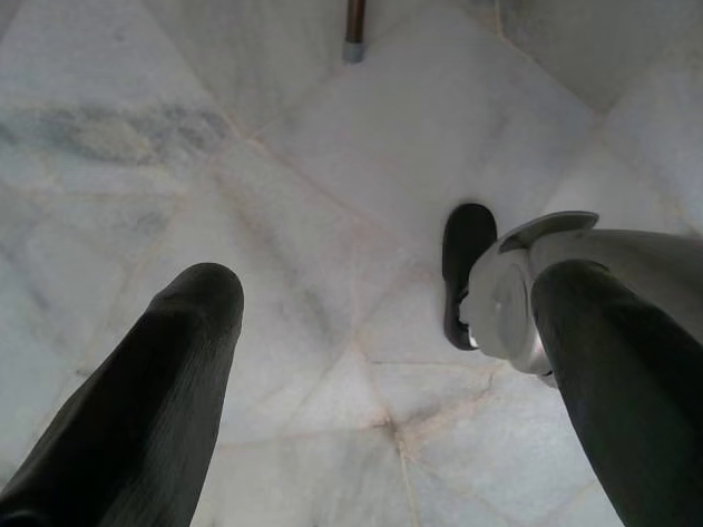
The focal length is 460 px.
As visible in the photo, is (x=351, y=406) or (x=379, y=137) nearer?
(x=379, y=137)

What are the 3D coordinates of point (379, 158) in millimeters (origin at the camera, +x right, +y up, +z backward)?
(35, 133, -576)

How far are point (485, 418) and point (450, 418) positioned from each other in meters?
0.047

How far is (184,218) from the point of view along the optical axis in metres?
0.600

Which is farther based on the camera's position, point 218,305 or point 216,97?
point 216,97

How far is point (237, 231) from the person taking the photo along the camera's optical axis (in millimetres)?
598

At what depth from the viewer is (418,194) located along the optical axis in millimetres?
579

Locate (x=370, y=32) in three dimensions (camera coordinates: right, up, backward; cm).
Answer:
(2.3, 28.4, -55.6)

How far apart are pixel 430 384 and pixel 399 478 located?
0.145 m

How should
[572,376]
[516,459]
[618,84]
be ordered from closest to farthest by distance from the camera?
1. [572,376]
2. [618,84]
3. [516,459]

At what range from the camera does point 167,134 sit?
586mm

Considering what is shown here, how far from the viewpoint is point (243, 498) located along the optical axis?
655 millimetres

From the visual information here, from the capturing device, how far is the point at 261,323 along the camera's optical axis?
0.615 m

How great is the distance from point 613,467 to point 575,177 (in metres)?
0.566

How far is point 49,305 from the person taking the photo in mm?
630

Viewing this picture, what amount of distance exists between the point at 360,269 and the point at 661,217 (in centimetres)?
38.9

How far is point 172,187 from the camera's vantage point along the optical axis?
0.596m

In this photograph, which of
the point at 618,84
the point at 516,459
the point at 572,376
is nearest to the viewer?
the point at 572,376

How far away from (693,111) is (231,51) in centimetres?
57.7

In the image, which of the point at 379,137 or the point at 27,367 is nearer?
the point at 379,137

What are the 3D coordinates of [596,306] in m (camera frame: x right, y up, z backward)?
(0.044, -0.008, -0.081)

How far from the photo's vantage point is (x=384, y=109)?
56.7 centimetres

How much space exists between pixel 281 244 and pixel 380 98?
0.736ft
